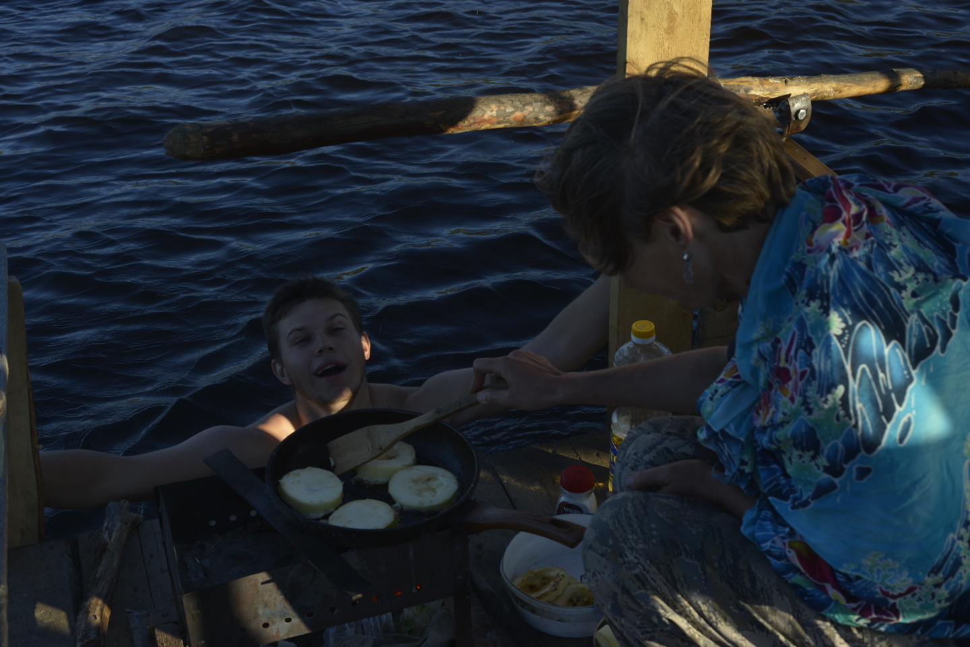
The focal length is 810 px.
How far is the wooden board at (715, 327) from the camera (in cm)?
350.6
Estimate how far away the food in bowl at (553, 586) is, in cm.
240.4
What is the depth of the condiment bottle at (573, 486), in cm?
264.3
